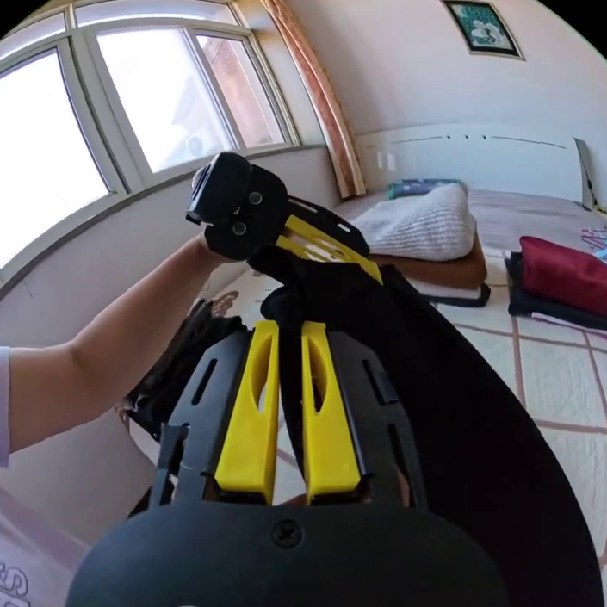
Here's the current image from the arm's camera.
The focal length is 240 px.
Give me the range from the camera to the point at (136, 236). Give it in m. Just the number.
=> 0.754
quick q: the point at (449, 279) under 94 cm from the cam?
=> yep
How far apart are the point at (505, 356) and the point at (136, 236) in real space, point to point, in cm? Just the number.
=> 112.0
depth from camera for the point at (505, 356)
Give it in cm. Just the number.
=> 36.0
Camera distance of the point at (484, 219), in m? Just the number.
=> 0.928
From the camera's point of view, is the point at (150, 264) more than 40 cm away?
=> yep
